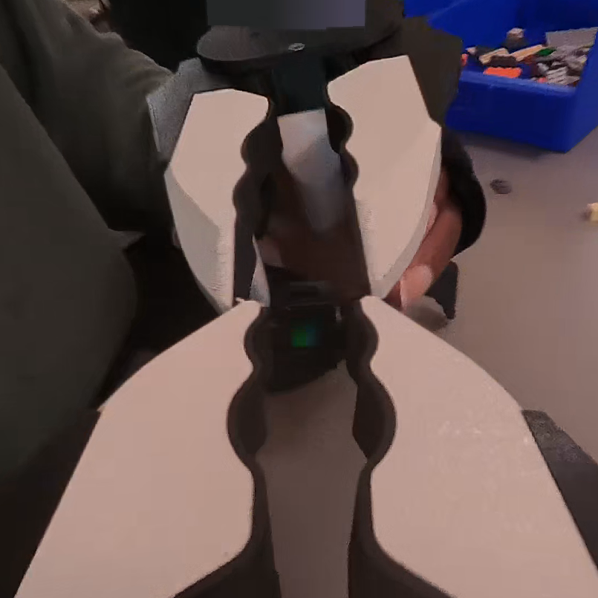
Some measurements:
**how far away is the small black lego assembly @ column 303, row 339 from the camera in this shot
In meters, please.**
About 0.137 meters

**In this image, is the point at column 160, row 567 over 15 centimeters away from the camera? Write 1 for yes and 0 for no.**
0

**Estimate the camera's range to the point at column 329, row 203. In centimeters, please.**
About 21.2 centimeters

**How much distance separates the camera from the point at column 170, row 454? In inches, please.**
About 3.4 inches

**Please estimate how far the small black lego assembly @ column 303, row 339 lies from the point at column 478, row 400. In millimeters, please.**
About 51 millimeters

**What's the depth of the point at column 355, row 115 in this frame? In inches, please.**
About 6.7 inches

